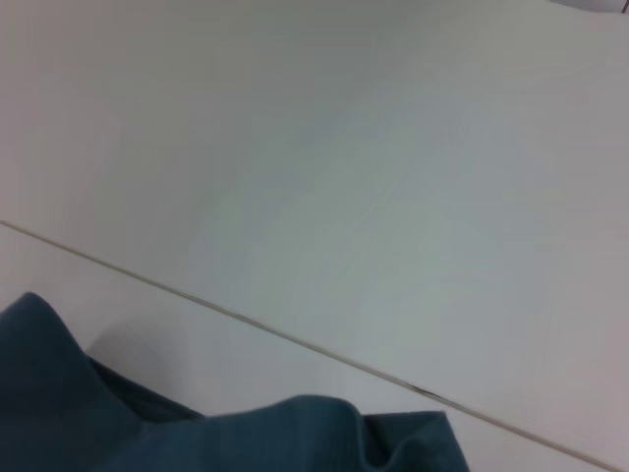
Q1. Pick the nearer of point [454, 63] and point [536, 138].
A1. Point [536, 138].

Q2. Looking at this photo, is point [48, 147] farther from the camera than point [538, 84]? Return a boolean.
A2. False

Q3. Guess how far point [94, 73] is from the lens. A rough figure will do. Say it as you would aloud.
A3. Fifty-one centimetres.

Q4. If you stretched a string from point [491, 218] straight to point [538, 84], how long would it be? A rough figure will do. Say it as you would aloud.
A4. Twenty-one centimetres.

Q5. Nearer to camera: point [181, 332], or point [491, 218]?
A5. Point [181, 332].

